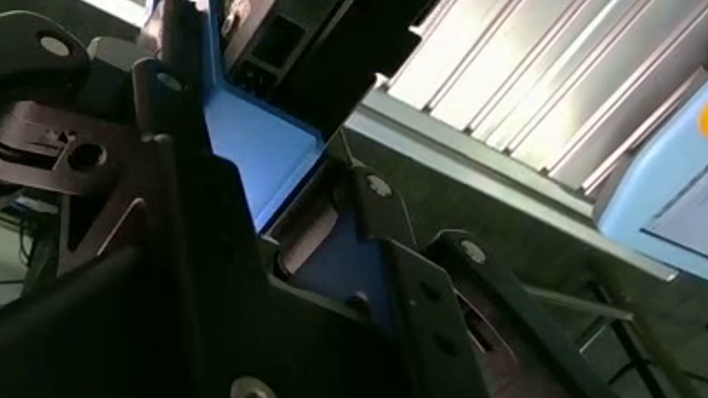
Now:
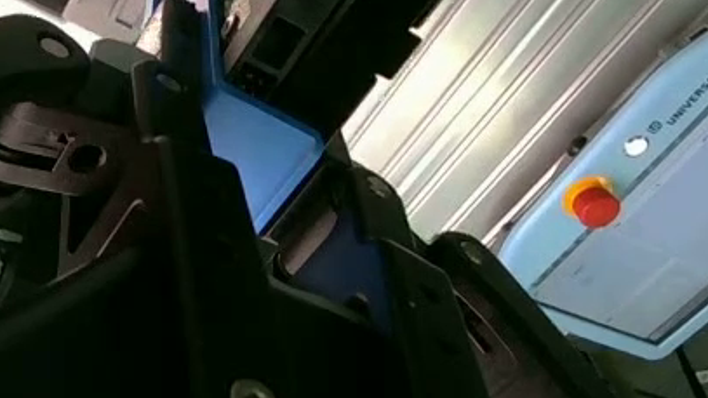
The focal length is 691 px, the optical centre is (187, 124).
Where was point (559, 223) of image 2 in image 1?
[694, 144]
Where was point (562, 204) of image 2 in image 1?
[699, 123]
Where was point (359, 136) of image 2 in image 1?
[476, 54]
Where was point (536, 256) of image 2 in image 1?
[663, 184]
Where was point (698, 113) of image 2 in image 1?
out of view
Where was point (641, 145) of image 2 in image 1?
out of view
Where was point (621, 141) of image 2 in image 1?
out of view
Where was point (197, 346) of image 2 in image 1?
on the gripper
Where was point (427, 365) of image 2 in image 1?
on the gripper
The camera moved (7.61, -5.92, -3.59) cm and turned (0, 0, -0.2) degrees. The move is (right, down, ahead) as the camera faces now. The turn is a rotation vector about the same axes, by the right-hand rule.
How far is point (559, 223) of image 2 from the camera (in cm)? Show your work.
Match in image 1: (694, 144)
Lens distortion: too large to triangulate
Depth ≈ 51.7 cm
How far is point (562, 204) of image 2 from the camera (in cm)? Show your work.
Match in image 1: (699, 123)
Lens distortion: too large to triangulate
Depth ≈ 50.6 cm
